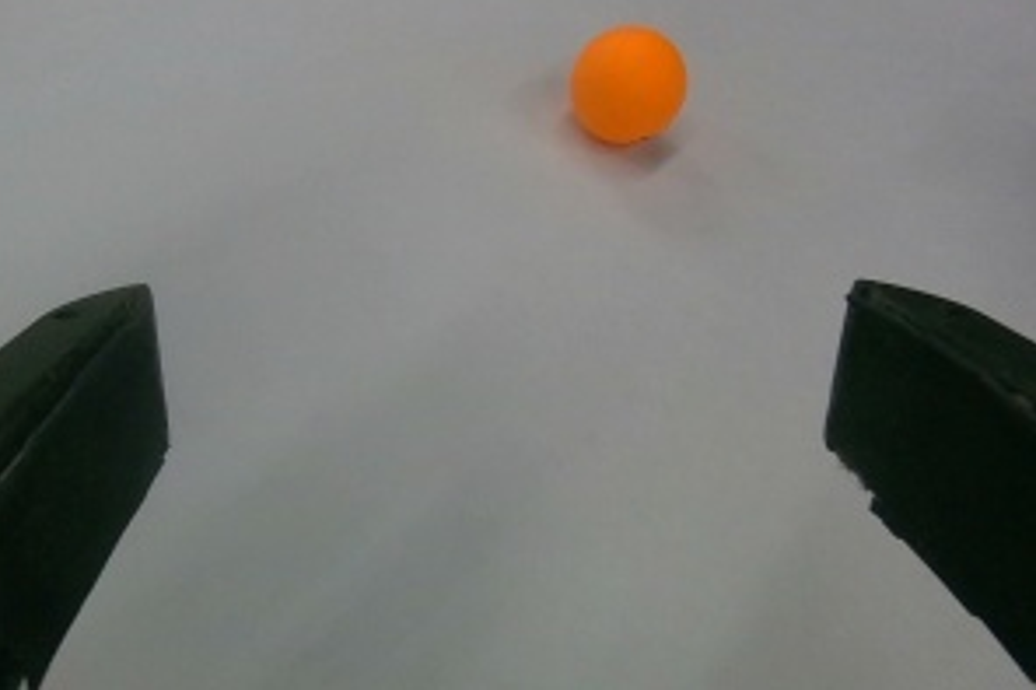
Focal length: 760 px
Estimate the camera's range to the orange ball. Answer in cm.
25.2 cm
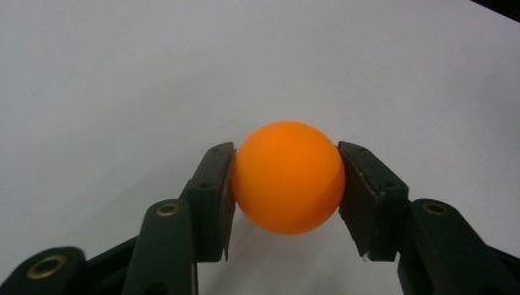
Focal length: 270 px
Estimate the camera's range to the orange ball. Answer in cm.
6.9 cm
